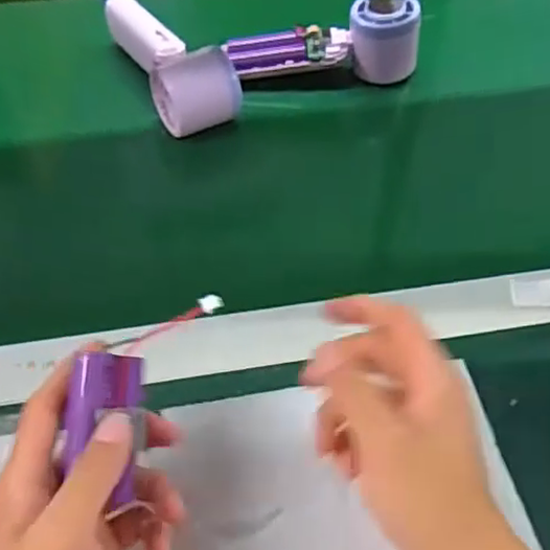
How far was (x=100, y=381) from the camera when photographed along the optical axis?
294mm

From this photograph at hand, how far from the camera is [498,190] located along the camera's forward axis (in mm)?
884

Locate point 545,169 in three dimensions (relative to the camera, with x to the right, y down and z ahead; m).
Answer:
(0.341, -0.132, 0.860)

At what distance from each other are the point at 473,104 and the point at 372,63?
1.088ft

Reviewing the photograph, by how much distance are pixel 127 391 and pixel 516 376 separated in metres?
0.227

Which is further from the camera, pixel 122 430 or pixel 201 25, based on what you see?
pixel 201 25

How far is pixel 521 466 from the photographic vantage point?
0.375 metres

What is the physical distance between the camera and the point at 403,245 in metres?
0.914

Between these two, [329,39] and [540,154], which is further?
[540,154]

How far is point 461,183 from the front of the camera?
884 millimetres

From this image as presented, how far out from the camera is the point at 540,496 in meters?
0.367

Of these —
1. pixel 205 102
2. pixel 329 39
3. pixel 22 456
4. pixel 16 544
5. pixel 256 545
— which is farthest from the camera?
pixel 329 39

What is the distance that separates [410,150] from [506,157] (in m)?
0.121

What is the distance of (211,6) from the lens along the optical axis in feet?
2.114

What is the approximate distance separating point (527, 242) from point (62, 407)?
0.744 meters

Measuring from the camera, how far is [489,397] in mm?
391

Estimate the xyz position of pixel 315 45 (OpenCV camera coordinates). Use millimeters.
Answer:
(33, -191, 570)

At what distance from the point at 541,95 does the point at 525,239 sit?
7.21 inches

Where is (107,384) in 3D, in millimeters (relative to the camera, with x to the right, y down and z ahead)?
(-74, 48, 295)

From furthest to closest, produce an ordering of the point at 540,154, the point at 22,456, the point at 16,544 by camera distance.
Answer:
the point at 540,154
the point at 22,456
the point at 16,544

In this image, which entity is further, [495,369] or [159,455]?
[495,369]

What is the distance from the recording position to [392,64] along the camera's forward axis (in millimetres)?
566

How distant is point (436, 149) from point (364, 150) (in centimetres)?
9.2
